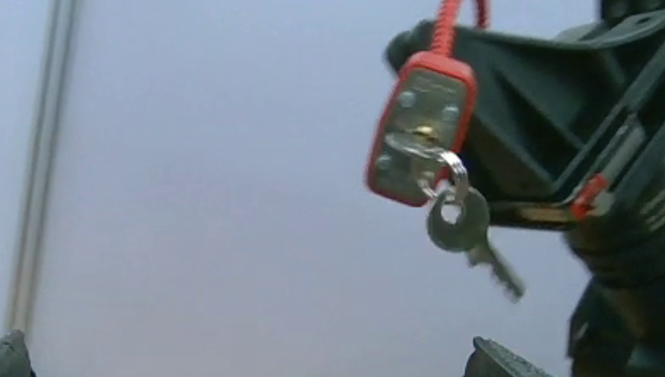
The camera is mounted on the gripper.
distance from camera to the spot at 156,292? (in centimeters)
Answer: 96.9
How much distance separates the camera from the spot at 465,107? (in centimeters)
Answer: 27.2
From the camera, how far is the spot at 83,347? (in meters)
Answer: 1.011
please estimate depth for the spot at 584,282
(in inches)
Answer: 31.1
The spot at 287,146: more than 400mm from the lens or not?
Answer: yes
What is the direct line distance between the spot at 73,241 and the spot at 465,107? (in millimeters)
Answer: 852
